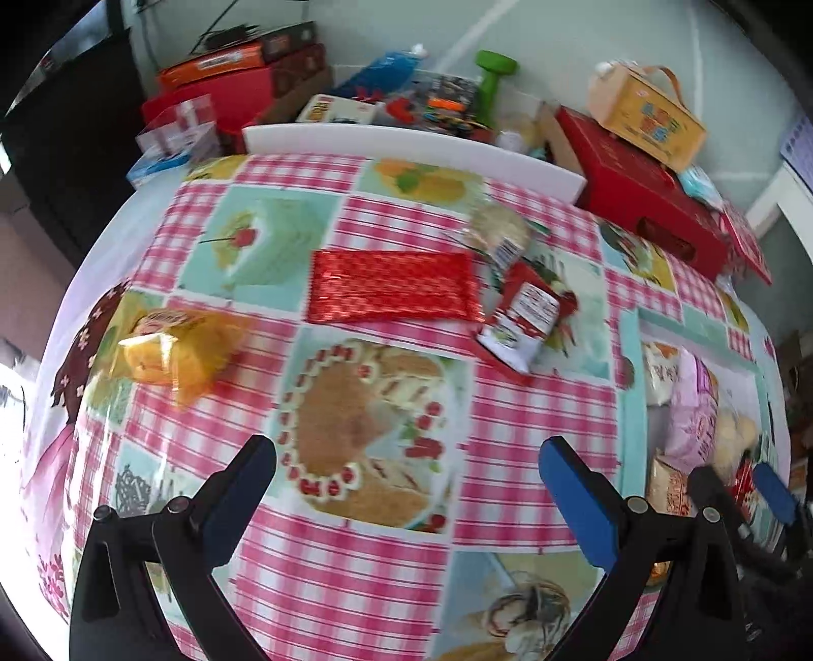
Straight-line distance, the puffy yellow bag at x=182, y=350 to the red foil pack at x=354, y=285: 4.8 inches.
The range from the camera to the red foil pack at x=354, y=285 is 8.3 inches.
The real-world length of the red foil pack at x=354, y=285 comes to approximately 4.8 inches.
The camera is separated from the puffy yellow bag at x=182, y=350 by 5.7 inches.
